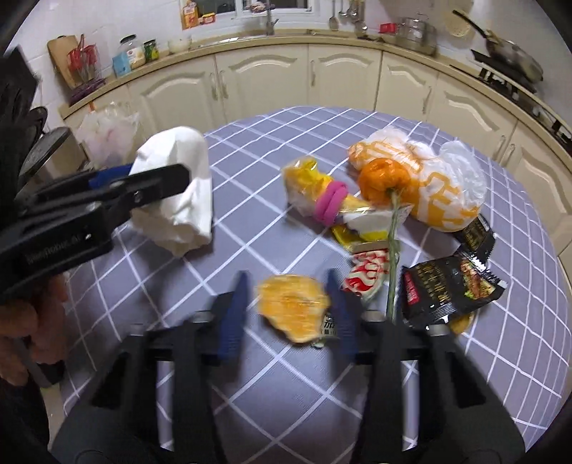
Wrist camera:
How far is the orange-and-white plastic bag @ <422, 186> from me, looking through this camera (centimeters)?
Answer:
12.8
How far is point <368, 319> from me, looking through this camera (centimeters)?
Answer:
7.6
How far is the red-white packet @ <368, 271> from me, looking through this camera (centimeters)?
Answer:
11.9
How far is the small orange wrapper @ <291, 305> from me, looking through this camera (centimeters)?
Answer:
10.8
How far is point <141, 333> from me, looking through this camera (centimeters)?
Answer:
6.2
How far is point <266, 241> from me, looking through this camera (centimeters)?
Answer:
15.2
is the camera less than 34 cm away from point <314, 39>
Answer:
No
